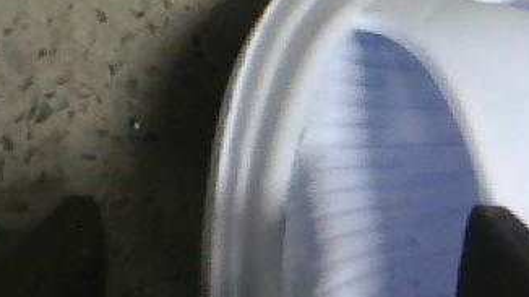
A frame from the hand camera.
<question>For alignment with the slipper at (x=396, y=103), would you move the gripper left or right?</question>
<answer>Confirmed: right.</answer>
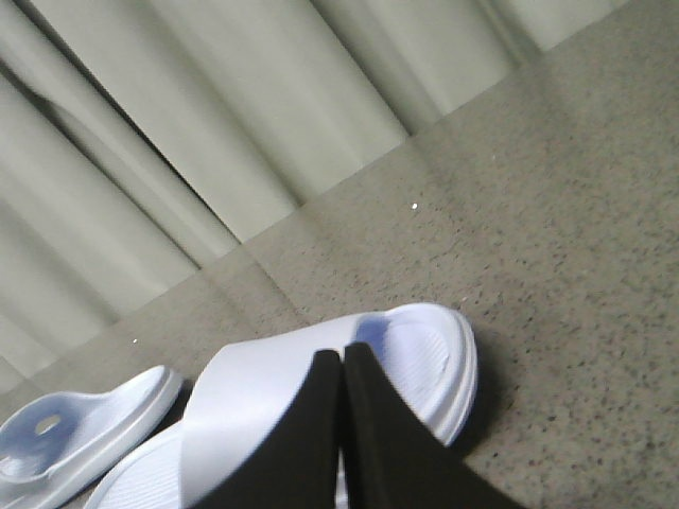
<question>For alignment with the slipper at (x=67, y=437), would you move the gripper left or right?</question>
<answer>Confirmed: left.</answer>
